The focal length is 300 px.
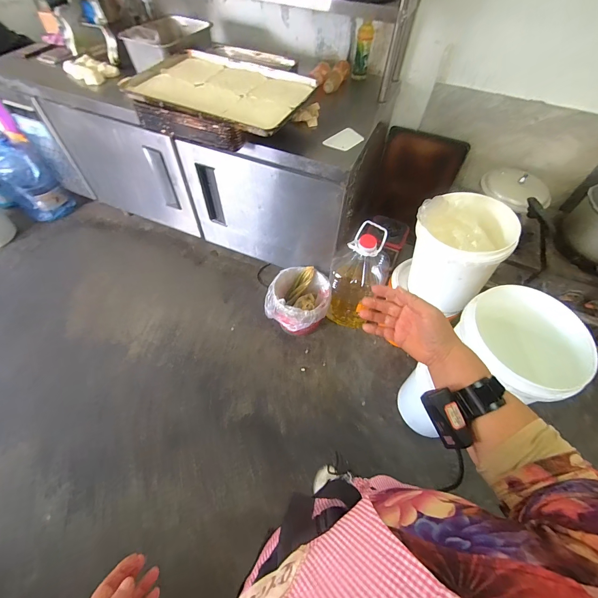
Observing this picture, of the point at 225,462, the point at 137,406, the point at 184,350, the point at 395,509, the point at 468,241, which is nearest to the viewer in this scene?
the point at 395,509

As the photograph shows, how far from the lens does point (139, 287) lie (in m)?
1.782

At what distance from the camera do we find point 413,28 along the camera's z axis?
4.272 feet

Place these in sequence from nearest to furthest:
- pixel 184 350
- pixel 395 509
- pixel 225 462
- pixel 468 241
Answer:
pixel 395 509 < pixel 468 241 < pixel 225 462 < pixel 184 350

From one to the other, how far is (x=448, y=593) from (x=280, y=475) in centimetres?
119.1

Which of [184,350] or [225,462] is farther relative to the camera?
[184,350]

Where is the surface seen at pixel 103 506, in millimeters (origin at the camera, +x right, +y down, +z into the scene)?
(-739, 785, 1154)

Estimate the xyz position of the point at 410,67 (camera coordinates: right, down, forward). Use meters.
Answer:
(0.517, -1.079, 1.417)

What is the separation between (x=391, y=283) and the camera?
1352 mm

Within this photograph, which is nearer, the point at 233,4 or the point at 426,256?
the point at 426,256

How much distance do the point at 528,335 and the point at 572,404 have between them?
0.813 m

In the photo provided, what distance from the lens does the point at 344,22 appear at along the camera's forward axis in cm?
137.7

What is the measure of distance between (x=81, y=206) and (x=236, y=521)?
7.116 feet

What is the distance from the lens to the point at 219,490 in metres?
1.181

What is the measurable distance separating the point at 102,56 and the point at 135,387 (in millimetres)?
1645

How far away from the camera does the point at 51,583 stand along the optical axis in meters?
1.037

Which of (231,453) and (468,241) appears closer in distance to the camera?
(468,241)

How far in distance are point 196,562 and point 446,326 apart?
4.063 ft

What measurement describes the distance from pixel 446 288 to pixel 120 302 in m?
1.666

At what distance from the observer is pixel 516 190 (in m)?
1.321

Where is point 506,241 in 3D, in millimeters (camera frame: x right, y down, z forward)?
(717, -198, 1054)

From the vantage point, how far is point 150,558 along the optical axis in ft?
3.483

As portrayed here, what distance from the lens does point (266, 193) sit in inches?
51.71
